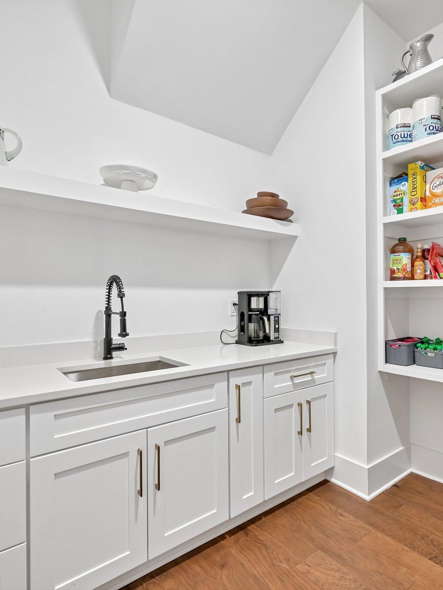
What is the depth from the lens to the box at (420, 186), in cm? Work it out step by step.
Opposite edges: (418, 161), (418, 210)
Real span across the view ~ 31.1 cm
Span in pixels = 210 - 161 = 49 px
Focal length ~ 340 px
Depth = focal length * real span / span in pixels = 340 * 31.1 / 49 = 215.8 cm
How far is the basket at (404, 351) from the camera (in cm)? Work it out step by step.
Opposite edges: (385, 342), (417, 342)
Real span across the view ~ 21.5 cm
Span in pixels = 417 - 385 = 32 px
Depth = focal length * real span / span in pixels = 340 * 21.5 / 32 = 228.4 cm
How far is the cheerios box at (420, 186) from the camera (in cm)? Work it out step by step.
Opposite edges: (419, 161), (419, 210)
Real span across the view ~ 31.1 cm
Span in pixels = 210 - 161 = 49 px
Depth = focal length * real span / span in pixels = 340 * 31.1 / 49 = 215.8 cm
